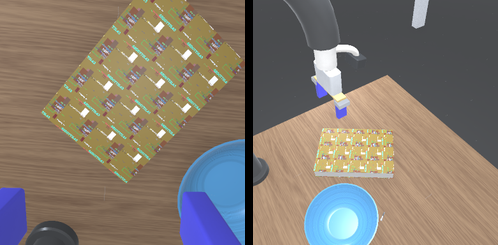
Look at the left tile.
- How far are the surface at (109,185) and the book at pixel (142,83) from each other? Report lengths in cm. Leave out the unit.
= 18.2
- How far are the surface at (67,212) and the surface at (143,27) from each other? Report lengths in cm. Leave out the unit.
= 32.3
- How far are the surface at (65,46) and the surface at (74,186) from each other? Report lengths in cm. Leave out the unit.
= 22.6
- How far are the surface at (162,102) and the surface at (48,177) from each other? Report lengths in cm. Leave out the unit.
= 22.8
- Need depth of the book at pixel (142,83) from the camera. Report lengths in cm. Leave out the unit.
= 29.7
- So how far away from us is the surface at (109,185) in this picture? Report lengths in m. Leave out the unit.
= 0.371
